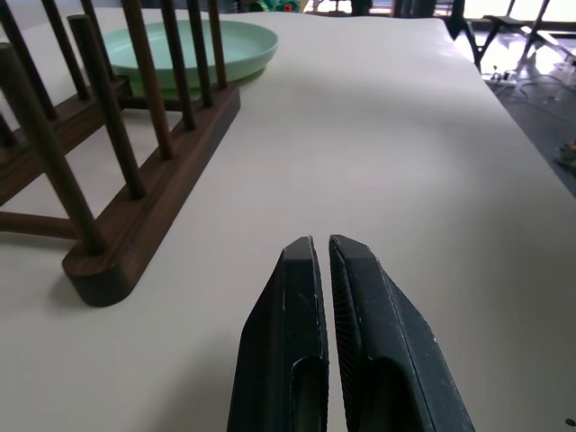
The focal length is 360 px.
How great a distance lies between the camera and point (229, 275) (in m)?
0.160

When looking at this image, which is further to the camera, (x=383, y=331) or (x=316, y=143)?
(x=316, y=143)

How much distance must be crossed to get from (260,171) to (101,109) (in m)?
0.100

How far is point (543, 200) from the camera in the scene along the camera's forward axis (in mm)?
207

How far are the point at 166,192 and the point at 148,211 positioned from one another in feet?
0.059

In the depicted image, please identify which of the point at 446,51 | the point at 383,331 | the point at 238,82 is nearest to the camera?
the point at 383,331

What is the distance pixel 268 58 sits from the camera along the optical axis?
13.71 inches

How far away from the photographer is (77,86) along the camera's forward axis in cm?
26.9

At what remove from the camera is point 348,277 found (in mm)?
77

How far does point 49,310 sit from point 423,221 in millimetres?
179

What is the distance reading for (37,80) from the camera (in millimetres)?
230

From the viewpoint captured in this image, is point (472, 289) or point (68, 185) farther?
point (472, 289)

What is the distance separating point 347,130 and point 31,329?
0.225 metres

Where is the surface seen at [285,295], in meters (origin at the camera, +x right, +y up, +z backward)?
(0.000, -0.016, -0.072)

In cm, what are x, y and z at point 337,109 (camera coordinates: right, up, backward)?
(4.3, 9.2, -30.1)

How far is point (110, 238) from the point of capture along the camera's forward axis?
15.1cm

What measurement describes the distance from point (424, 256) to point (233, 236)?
0.093m

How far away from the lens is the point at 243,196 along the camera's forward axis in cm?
20.5

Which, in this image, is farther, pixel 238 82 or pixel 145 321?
pixel 238 82

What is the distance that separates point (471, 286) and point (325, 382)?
119mm

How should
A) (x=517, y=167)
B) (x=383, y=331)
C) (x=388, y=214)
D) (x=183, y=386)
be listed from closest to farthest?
(x=383, y=331), (x=183, y=386), (x=388, y=214), (x=517, y=167)

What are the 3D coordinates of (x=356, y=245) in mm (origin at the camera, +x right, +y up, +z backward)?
(18, -7, -91)

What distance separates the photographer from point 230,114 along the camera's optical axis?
0.275 metres
